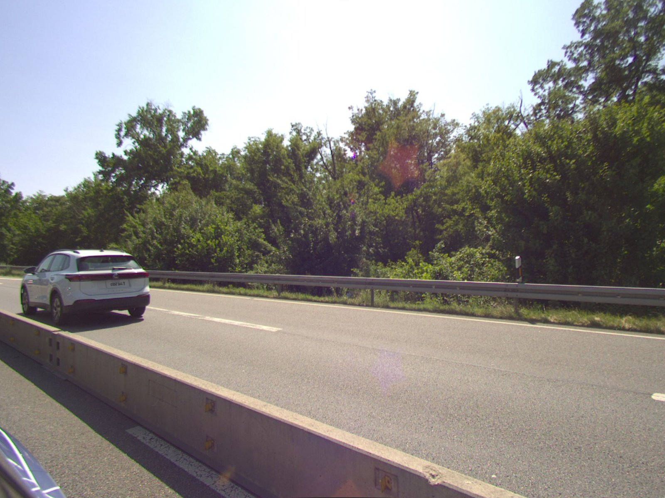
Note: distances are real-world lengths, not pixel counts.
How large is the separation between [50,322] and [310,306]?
6.15 m

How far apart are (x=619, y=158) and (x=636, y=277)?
3.19m

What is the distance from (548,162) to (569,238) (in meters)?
2.90

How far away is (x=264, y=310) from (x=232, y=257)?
12.2 meters

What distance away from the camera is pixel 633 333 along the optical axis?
23.5 feet

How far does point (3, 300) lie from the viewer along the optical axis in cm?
1560

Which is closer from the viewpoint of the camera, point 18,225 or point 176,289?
point 176,289

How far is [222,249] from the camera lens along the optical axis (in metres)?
22.6

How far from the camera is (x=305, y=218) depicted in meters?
17.7

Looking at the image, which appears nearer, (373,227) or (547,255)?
(547,255)

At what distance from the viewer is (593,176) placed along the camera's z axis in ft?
36.8

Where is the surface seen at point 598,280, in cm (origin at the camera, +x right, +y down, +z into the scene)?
(694, 80, 1060)

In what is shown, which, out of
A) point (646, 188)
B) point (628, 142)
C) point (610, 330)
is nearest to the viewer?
point (610, 330)

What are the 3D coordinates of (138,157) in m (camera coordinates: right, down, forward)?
(-19.88, -9.08, 43.20)

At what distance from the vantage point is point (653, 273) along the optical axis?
10532 millimetres

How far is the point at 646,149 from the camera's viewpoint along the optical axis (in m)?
10.9

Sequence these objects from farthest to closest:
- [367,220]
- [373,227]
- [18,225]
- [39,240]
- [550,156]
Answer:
[39,240]
[18,225]
[373,227]
[367,220]
[550,156]

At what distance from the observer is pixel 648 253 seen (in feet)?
34.1

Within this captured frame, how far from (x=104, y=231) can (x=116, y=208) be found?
6403 millimetres

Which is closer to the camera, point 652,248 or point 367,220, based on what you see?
point 652,248

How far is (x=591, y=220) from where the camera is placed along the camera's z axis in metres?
10.7

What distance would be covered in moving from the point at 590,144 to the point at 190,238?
19.4 metres

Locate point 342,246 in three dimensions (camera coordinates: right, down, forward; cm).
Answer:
(45, -10, 1804)
